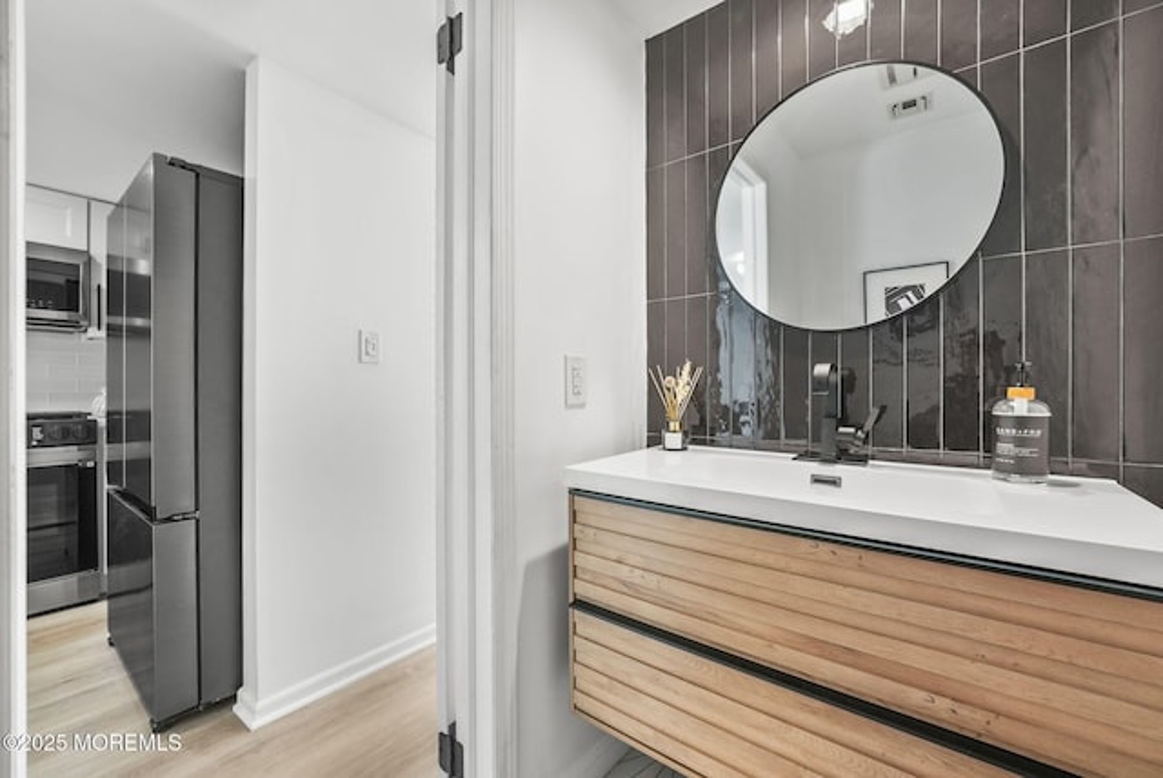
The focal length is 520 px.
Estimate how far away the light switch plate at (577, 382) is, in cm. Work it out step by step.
Endpoints: (576, 356), (576, 409)
Actual span ≈ 14.9 cm
Span in pixels = 409 - 356 = 53 px
Distance from the camera = focal length * actual span / span in pixels = 520 * 14.9 / 53 = 146.2 cm
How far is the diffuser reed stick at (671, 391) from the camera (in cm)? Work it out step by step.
Endpoints: (682, 363), (682, 430)
Actual span ≈ 20.7 cm
Span in pixels = 430 - 363 = 67 px
Distance from the camera = focal length * actual span / span in pixels = 520 * 20.7 / 67 = 160.7 cm
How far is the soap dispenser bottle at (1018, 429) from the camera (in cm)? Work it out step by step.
Endpoints: (1021, 361), (1021, 482)
Actual span ≈ 24.5 cm
Span in pixels = 482 - 361 = 121 px
Distance from the camera = focal length * actual span / span in pixels = 520 * 24.5 / 121 = 105.3 cm
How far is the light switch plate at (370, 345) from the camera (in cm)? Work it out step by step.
Endpoints: (369, 330), (369, 364)
Actual span ≈ 14.1 cm
Span in pixels = 364 - 330 = 34 px
Distance from the camera = focal length * actual span / span in pixels = 520 * 14.1 / 34 = 215.6 cm
